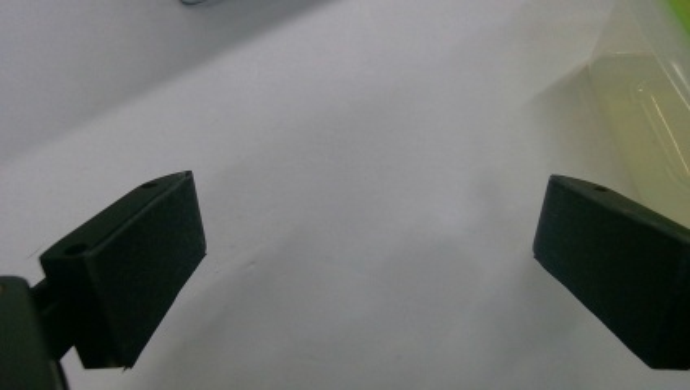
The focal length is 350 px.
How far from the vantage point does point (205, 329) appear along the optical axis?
0.357 ft

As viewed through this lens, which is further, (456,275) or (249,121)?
(249,121)

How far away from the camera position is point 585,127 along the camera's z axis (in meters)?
0.14

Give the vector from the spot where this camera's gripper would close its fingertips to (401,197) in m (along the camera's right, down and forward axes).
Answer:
(0.010, -0.006, 0.015)

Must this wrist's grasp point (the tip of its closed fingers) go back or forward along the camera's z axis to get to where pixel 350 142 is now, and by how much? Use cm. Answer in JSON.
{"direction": "forward", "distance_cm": 2.7}

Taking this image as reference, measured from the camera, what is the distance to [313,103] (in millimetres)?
149

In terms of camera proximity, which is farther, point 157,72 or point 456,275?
point 157,72

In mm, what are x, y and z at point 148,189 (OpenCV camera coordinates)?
(-44, -1, 80)

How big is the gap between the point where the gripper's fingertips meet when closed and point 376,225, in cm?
1.1

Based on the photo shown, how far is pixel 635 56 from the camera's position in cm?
15.4

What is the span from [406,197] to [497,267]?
0.04m

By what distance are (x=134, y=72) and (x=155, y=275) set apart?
0.427 ft

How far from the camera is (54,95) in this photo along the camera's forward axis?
0.518 feet

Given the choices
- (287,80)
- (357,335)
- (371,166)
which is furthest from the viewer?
(287,80)

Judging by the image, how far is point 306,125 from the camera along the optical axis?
0.14m

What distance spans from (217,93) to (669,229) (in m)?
0.15

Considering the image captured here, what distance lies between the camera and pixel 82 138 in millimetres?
146

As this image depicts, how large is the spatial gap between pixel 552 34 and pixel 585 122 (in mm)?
50

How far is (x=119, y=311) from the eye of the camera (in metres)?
0.06

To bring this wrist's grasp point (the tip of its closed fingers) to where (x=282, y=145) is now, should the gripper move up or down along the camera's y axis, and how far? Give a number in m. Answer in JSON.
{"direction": "up", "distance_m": 0.026}

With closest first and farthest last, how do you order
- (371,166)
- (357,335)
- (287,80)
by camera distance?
(357,335) → (371,166) → (287,80)

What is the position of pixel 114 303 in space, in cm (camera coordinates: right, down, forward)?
(-4.0, 1.9, 6.1)

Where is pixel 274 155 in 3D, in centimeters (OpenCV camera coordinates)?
(-2.7, -1.5, 13.8)

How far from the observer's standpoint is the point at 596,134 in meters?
0.14

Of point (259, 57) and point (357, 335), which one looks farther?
point (259, 57)

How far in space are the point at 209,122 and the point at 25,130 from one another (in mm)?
80

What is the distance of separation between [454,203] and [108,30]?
188mm
